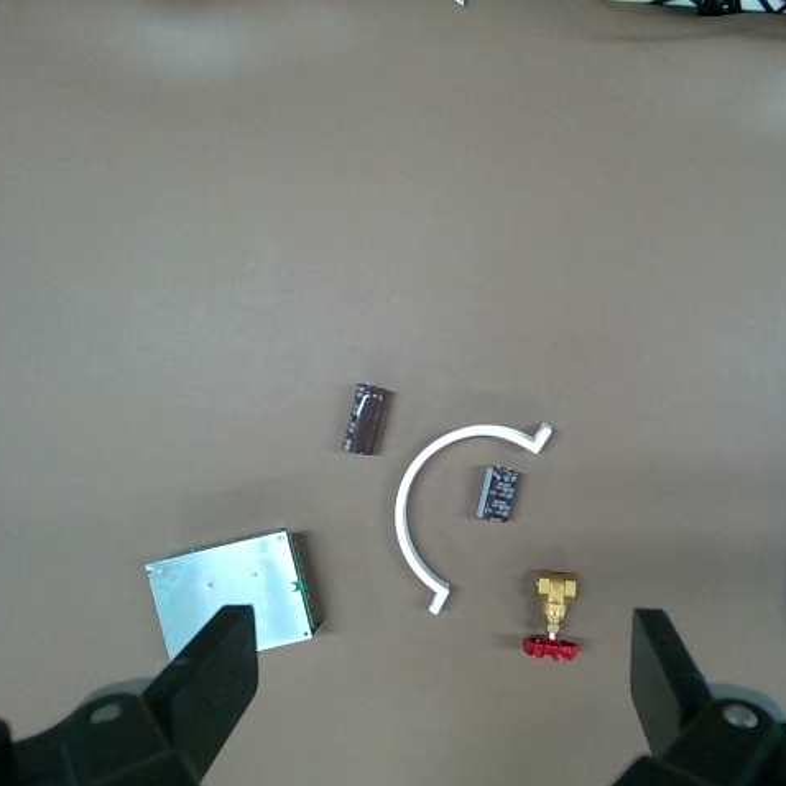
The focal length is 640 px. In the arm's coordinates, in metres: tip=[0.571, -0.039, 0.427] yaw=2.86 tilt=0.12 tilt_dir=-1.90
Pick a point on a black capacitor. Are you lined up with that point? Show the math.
Black capacitor: pixel (500, 492)
Where the gripper would land: (471, 482)
Offset right in the picture ≈ 0.026 m
Offset up in the picture ≈ -0.008 m
Picture right, in the arm's axes = (cos(yaw), sin(yaw)) = (cos(2.86), sin(2.86)) = (-0.961, 0.278)
Picture up, in the arm's axes = (-sin(yaw), cos(yaw)) = (-0.278, -0.961)
Move = offset right × picture right + offset up × picture up = 0.026 × (-0.961, 0.278) + (-0.008) × (-0.278, -0.961) = (-0.023, 0.015) m
Target = tip + move = (0.571, -0.039) + (-0.023, 0.015) = (0.548, -0.024) m
Distance to move = √((-0.023)² + 0.015²) = 0.027 m
Lined up (within 0.02 m)? 0.027 ≥ 0.02, so no
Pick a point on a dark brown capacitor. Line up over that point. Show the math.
Dark brown capacitor: pixel (365, 418)
Where the gripper would land: (471, 482)
Offset right in the picture ≈ -0.094 m
Offset up in the picture ≈ 0.061 m
Picture right, in the arm's axes = (cos(yaw), sin(yaw)) = (cos(2.86), sin(2.86)) = (-0.961, 0.278)
Picture up, in the arm's axes = (-sin(yaw), cos(yaw)) = (-0.278, -0.961)
Move = offset right × picture right + offset up × picture up = -0.094 × (-0.961, 0.278) + 0.061 × (-0.278, -0.961) = (0.073, -0.085) m
Target = tip + move = (0.571, -0.039) + (0.073, -0.085) = (0.644, -0.124) m
Distance to move = √(0.073² + (-0.085)²) = 0.112 m
Lined up already (within 0.02 m)? 0.112 ≥ 0.02, so no
